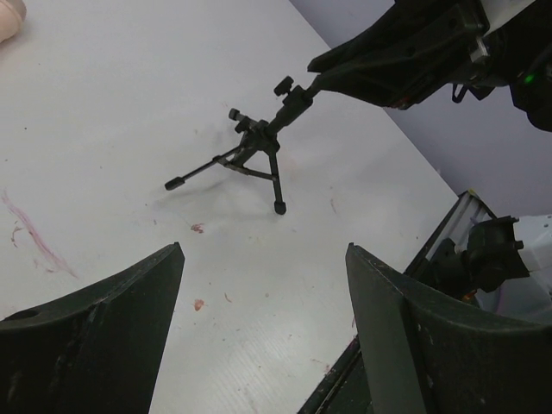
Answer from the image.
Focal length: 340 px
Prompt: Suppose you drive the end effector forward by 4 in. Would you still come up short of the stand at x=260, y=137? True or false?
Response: True

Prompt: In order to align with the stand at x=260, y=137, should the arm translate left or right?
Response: Left, that's it.

